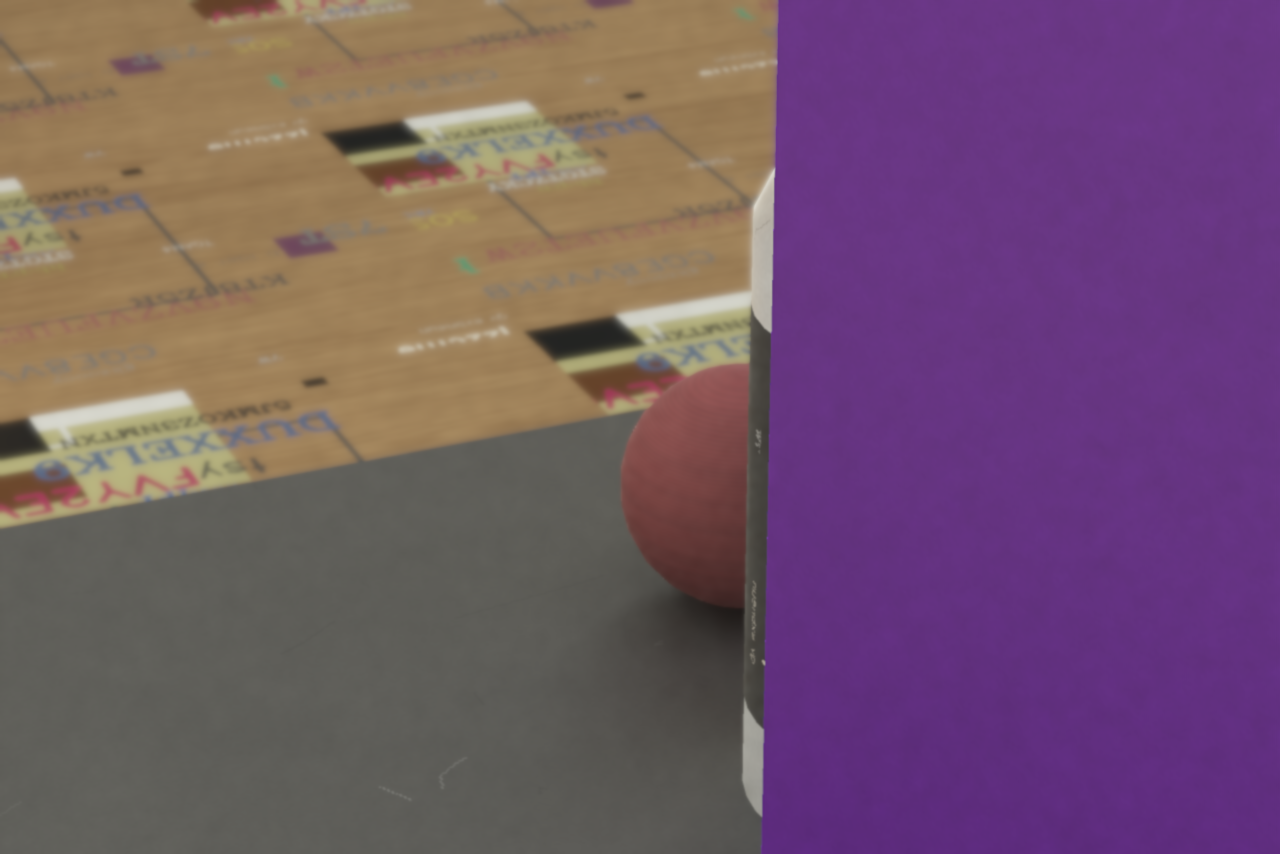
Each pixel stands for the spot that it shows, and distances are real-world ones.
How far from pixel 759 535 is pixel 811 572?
3.59 inches

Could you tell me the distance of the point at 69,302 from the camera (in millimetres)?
2485

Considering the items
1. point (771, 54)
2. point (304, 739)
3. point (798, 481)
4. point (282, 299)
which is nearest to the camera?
point (798, 481)

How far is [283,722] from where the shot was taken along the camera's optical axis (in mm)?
574

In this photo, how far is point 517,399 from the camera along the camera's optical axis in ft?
7.703

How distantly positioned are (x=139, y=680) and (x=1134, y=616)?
0.219m

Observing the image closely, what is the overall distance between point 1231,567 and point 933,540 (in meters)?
0.039

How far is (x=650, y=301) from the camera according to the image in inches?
98.00

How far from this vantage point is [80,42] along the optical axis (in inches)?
116.29

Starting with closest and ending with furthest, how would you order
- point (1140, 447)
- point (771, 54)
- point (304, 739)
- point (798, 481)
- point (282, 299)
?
1. point (1140, 447)
2. point (798, 481)
3. point (304, 739)
4. point (282, 299)
5. point (771, 54)

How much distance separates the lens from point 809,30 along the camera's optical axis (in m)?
0.413

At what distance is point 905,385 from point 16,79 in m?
2.521

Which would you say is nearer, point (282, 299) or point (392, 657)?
point (392, 657)

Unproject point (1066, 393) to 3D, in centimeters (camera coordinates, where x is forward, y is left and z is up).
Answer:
(40.9, -4.7, 0.4)

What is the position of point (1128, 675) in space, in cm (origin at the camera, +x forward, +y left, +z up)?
(41.7, -5.5, -2.8)

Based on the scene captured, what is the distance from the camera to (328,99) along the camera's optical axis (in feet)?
9.311

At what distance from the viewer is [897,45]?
406 millimetres

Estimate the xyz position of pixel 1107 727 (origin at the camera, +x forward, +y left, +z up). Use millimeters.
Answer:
(421, -53, -34)

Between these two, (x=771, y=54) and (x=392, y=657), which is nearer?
(x=392, y=657)

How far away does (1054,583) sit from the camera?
0.419m

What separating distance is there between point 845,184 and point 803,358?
2.3 cm

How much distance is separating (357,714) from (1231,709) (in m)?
0.200

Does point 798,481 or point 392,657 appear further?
point 392,657
